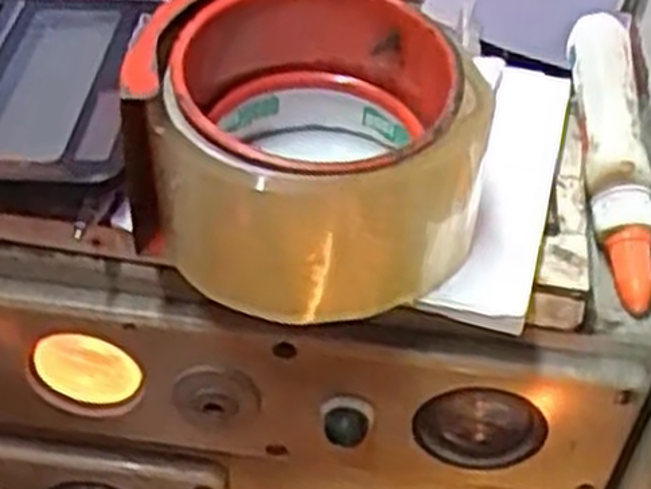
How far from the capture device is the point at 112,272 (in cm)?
33.6

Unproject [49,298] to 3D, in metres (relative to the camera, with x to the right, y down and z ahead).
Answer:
(-0.088, 0.017, 0.335)

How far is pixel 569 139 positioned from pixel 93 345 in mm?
178

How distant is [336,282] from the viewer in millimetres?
277

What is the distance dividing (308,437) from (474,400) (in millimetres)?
61

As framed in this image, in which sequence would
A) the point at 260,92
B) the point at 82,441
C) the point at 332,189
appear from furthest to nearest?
the point at 82,441 → the point at 260,92 → the point at 332,189

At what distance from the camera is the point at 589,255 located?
0.331m

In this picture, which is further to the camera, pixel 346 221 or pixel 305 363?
pixel 305 363

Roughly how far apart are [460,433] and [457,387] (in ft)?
0.059

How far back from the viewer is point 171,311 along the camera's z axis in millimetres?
338

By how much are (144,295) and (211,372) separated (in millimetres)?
34

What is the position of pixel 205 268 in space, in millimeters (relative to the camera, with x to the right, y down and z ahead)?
(-34, 7, 295)

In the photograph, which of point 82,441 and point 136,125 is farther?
point 82,441

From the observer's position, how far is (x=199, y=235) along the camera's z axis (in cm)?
28.7

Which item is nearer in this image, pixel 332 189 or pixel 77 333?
pixel 332 189

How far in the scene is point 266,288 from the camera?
284mm

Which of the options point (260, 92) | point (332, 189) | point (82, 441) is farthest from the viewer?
point (82, 441)

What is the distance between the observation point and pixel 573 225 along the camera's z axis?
337 millimetres

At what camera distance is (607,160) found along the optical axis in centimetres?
34.3

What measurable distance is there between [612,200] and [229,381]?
0.140m

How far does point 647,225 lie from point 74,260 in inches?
7.32

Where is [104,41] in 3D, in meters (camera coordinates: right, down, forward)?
(-0.078, -0.072, 0.371)

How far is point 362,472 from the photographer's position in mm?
385
